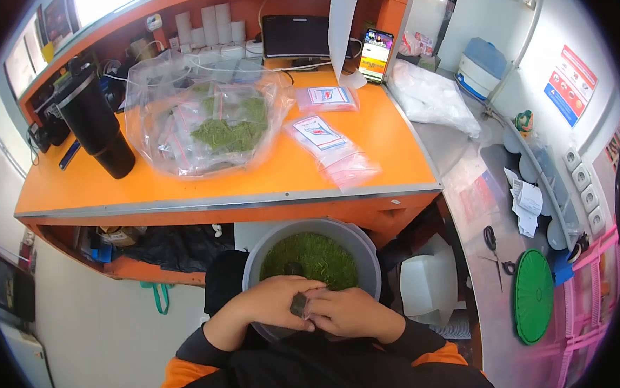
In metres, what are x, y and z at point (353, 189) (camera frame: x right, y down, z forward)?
(0.068, -0.008, 0.337)

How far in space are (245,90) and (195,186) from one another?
0.709ft

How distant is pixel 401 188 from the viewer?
0.357 meters

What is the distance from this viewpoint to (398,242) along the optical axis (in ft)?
3.567

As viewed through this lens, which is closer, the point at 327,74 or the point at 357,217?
the point at 357,217

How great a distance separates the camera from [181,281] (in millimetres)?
843

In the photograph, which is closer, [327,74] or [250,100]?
[250,100]

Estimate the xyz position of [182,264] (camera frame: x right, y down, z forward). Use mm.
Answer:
(-621, 343, 881)

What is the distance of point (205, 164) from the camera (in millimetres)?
278

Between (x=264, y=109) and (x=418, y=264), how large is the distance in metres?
0.619

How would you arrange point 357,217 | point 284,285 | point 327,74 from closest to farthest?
point 284,285 → point 357,217 → point 327,74

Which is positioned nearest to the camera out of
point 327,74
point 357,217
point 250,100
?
point 250,100

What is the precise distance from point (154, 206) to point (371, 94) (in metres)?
0.651

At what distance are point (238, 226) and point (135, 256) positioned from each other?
2.073 feet

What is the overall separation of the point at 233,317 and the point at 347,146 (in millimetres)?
330

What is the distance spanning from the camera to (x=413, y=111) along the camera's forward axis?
49.3 cm

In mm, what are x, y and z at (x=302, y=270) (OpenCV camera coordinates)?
(-18, 183, 496)

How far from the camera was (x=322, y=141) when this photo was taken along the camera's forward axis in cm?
35.7

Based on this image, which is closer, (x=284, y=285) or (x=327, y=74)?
(x=284, y=285)

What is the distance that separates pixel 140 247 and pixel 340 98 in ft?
3.859

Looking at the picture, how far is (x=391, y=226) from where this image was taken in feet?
1.666

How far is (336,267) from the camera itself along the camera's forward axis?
1.562 ft

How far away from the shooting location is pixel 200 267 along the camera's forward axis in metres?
0.892
